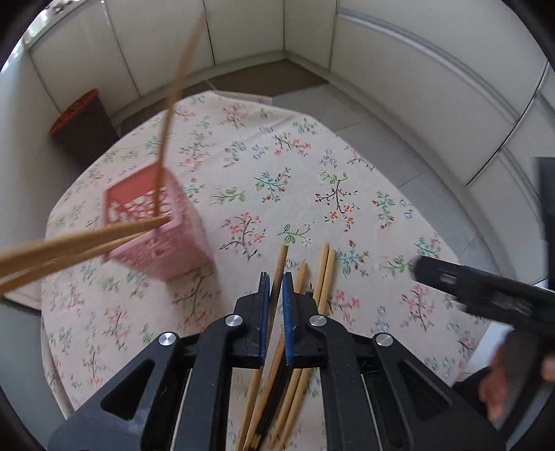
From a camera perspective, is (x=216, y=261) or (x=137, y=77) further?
(x=137, y=77)

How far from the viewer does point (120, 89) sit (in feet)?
2.078

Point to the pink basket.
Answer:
[186,237]

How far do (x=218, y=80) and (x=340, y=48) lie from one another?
0.627m

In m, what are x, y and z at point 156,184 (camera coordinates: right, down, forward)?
(-0.101, -0.035, 0.156)

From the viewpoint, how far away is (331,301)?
20.3 centimetres

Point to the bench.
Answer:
(62, 399)

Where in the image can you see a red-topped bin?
[82, 125]

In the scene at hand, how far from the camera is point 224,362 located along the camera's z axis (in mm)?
54

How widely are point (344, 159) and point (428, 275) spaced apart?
0.210 meters

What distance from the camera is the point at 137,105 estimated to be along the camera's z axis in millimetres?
774

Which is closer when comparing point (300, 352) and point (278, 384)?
point (300, 352)

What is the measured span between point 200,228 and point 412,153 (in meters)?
0.778

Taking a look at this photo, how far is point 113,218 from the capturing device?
0.149 meters

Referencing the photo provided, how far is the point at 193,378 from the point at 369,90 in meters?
0.907

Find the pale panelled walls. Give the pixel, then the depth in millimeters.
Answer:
[399,69], 468 millimeters

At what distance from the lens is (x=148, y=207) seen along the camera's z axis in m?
0.191

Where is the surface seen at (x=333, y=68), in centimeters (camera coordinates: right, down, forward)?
(24.4, -69.3, 72.3)

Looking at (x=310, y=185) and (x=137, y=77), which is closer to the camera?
(x=310, y=185)

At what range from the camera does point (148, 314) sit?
19.6 cm

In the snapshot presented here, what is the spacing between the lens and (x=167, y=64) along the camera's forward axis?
26.87 inches
